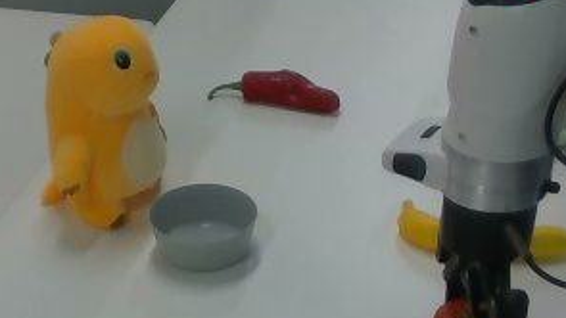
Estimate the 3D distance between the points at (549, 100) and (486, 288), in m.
0.178
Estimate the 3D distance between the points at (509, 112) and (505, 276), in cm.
16.4
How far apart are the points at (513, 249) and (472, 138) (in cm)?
11.4
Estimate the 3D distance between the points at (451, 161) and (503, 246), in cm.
8.7
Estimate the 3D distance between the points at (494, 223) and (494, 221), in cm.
0.2
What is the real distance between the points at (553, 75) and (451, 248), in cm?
17.8
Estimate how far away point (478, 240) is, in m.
0.949
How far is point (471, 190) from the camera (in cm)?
91.8
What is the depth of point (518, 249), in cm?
95.9
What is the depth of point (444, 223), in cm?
97.6
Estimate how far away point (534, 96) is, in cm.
85.5
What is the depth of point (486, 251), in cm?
95.4
